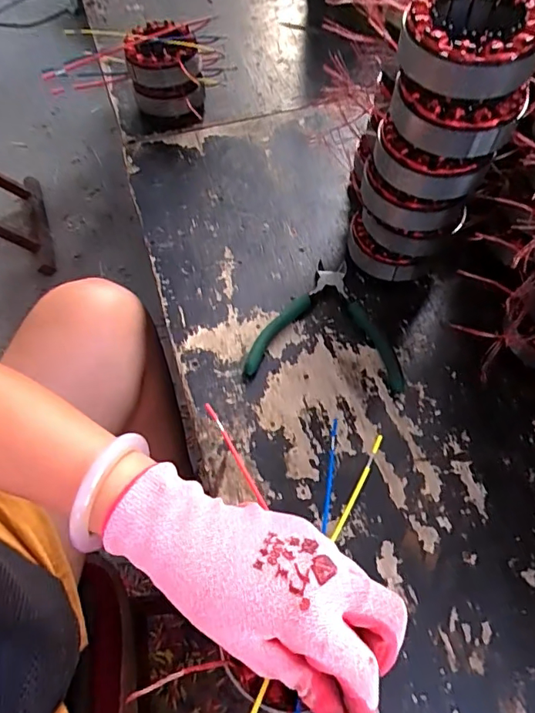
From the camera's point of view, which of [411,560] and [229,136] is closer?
[411,560]

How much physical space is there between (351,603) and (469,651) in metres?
0.139

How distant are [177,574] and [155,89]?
0.580m

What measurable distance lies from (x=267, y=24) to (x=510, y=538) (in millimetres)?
776

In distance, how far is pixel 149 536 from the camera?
0.255m

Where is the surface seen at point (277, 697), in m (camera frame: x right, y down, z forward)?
(0.006, 0.188, 0.276)

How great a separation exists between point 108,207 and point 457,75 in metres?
1.251

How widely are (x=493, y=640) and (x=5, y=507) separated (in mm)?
385

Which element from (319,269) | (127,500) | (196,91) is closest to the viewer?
(127,500)

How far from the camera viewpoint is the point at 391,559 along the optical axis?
13.94 inches

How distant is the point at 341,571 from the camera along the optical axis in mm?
249

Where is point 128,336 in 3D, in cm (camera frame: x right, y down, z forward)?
(-13.5, -1.9, 48.6)

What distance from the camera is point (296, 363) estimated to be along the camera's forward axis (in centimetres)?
44.4

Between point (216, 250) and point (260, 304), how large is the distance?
84 mm

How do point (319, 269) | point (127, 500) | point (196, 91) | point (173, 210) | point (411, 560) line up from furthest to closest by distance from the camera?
point (196, 91)
point (173, 210)
point (319, 269)
point (411, 560)
point (127, 500)

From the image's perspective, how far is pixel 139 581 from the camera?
0.859 meters

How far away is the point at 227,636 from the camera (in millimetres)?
242

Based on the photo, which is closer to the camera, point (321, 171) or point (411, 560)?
point (411, 560)

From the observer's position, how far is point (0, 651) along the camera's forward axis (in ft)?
1.087

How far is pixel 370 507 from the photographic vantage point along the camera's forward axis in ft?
1.226

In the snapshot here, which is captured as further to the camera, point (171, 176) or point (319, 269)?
point (171, 176)

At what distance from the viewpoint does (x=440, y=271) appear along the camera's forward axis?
1.624ft

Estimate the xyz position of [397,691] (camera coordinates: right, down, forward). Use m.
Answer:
(0.080, 0.206, 0.309)
